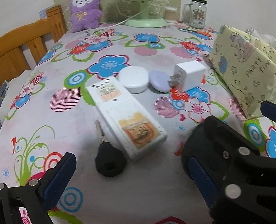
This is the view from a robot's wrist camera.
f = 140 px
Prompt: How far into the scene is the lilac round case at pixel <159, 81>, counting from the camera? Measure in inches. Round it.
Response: About 7 inches.

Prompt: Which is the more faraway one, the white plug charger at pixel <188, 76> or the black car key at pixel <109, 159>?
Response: the white plug charger

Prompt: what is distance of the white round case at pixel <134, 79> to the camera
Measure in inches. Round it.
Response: 7 inches.

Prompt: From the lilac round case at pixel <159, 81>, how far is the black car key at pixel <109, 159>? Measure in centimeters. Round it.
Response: Around 12 centimeters, point to point.

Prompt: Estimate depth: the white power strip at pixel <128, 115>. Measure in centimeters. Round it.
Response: Depth: 14 centimeters.

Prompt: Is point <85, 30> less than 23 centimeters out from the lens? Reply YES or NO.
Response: NO

